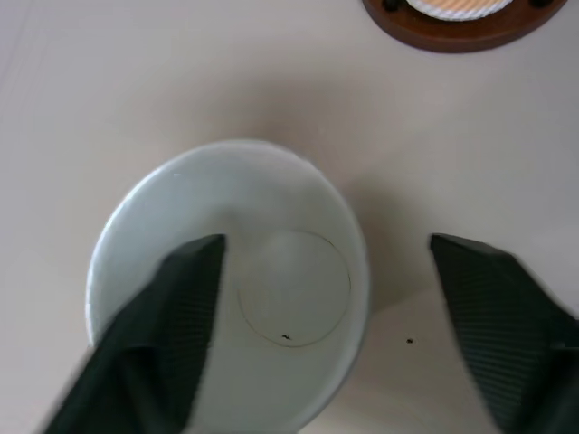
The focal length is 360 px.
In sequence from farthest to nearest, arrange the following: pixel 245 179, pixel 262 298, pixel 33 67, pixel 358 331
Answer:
1. pixel 33 67
2. pixel 262 298
3. pixel 245 179
4. pixel 358 331

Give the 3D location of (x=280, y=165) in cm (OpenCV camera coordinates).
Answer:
(-0.2, -1.5, 10.2)

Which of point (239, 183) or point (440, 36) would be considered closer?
point (239, 183)

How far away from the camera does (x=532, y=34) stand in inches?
6.35

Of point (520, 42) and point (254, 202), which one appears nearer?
point (254, 202)

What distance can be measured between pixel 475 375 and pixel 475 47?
15.0 cm

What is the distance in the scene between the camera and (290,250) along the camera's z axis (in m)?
0.15

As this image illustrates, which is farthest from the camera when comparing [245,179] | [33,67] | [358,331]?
[33,67]

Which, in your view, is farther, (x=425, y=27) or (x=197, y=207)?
(x=425, y=27)

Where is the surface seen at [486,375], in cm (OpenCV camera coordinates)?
(4.2, 3.4, 7.6)

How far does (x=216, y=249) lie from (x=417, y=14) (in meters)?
0.15

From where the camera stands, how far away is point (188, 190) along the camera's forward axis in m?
0.11

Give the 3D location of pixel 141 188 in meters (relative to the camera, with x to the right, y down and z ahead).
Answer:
(-0.042, -0.008, 0.100)

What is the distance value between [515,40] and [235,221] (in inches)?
6.01

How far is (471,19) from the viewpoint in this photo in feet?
0.53

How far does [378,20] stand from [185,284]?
167 mm

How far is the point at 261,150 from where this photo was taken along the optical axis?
0.10 meters

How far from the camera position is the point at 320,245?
0.485 feet

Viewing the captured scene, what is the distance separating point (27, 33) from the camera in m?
0.24

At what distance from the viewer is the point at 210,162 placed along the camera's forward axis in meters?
0.10

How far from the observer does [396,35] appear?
17.3 centimetres

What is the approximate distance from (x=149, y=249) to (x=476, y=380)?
0.09 meters

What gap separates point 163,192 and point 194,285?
4.0cm
